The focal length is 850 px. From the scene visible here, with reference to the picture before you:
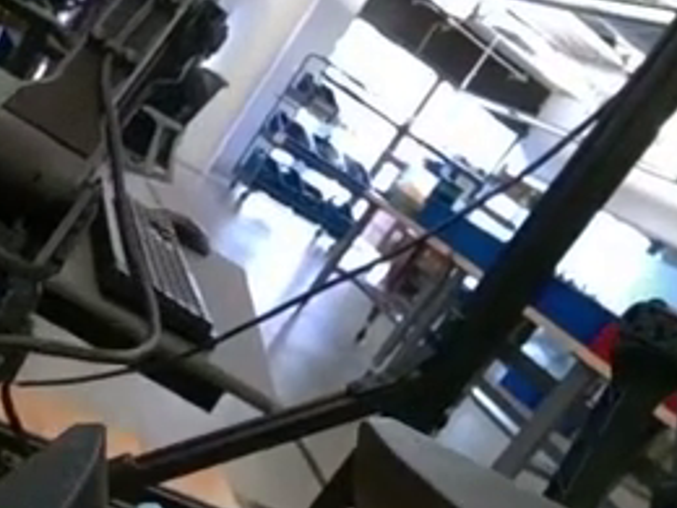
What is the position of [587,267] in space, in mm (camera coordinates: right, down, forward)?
(1422, 88, 5446)

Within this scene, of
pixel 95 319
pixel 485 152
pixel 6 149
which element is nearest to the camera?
pixel 6 149

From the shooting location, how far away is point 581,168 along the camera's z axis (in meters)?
0.706

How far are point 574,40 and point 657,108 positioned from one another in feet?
16.070

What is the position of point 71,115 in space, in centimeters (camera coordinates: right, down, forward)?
(-14.3, -7.5, 43.9)

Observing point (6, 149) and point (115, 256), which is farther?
point (115, 256)

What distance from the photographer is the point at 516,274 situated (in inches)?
28.00

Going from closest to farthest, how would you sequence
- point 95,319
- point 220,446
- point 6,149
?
point 6,149 → point 220,446 → point 95,319

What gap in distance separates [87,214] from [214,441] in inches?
11.76

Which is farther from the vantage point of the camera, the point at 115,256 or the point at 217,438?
the point at 115,256

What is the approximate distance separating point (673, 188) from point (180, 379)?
195.68 inches

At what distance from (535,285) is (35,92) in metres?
0.434

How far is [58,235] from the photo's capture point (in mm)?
408

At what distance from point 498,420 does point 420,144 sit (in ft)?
5.595

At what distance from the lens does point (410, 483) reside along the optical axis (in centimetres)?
9.1

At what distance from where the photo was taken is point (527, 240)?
713mm

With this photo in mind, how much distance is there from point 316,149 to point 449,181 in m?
0.807

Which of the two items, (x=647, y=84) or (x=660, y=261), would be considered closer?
(x=647, y=84)

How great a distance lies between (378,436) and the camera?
10.2cm

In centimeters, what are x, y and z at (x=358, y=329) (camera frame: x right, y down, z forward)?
(9.5, 46.8, 533.7)

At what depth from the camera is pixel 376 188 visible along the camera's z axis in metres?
5.320

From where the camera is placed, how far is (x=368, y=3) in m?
5.290

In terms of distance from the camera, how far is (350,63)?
17.414ft
